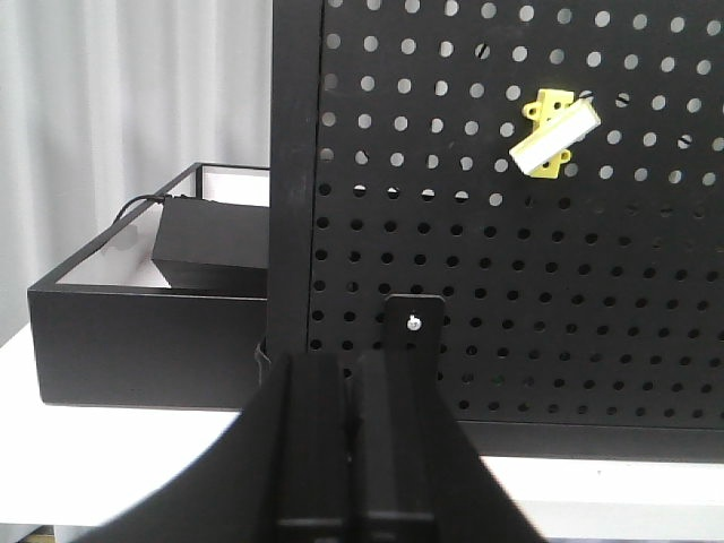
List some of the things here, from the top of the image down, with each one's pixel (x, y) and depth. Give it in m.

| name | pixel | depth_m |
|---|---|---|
| yellow plastic bracket | [549, 103] | 0.236 |
| white rectangular block | [579, 119] | 0.228 |
| black rectangular box | [199, 243] | 0.312 |
| black perforated metal panel | [592, 294] | 0.272 |
| black open box | [108, 329] | 0.305 |

